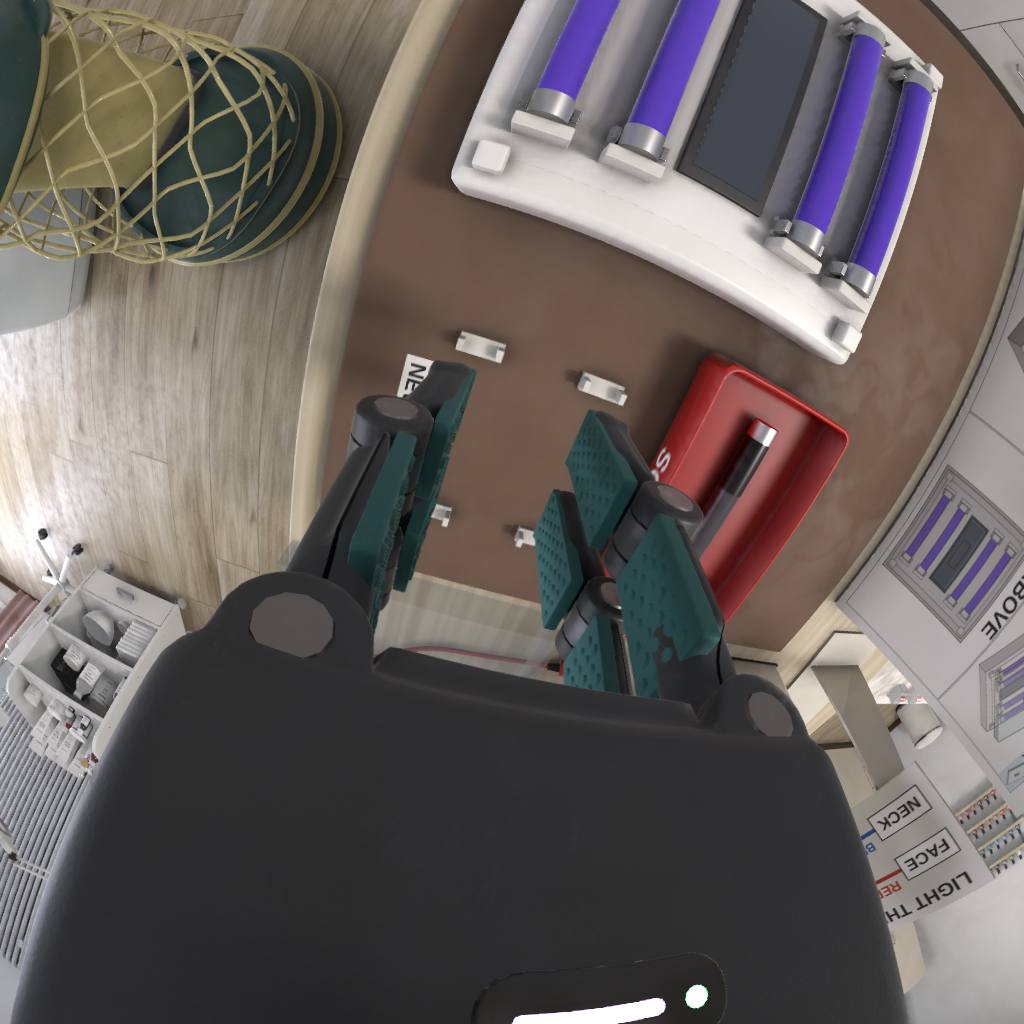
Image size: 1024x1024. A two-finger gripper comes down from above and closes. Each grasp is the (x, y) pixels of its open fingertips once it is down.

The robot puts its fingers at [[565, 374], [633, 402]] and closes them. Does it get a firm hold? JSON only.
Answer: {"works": true}

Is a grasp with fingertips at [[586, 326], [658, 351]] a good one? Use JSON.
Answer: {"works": false, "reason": "misses"}

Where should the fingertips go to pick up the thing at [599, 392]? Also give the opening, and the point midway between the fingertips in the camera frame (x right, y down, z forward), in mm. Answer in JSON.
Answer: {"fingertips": [[583, 346], [614, 422]], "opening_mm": 45, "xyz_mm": [45, -65, 222]}

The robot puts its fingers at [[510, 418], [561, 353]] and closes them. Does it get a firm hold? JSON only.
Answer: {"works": false, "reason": "misses"}

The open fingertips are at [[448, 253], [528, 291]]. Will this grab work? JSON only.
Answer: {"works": false, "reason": "misses"}

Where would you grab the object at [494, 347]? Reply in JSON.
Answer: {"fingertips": [[430, 319], [529, 372]]}

